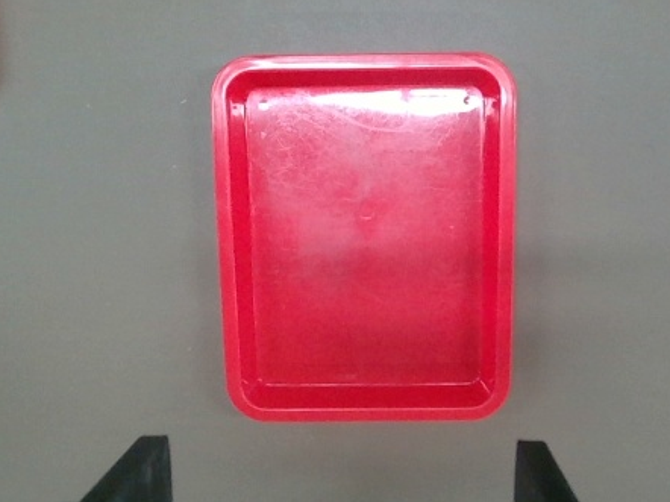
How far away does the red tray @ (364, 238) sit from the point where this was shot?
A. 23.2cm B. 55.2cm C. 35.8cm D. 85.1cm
B. 55.2cm
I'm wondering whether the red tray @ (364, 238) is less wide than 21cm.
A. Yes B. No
B. No
